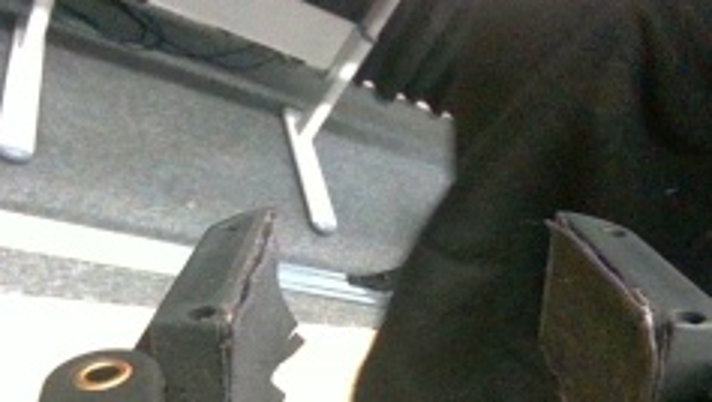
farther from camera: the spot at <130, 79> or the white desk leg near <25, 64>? spot at <130, 79>
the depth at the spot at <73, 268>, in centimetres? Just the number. 119.8
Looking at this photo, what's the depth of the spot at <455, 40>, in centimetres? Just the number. 227.5
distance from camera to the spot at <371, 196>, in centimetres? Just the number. 191.1
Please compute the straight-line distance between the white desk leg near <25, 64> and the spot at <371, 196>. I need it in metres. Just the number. 0.943
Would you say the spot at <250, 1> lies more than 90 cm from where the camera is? Yes
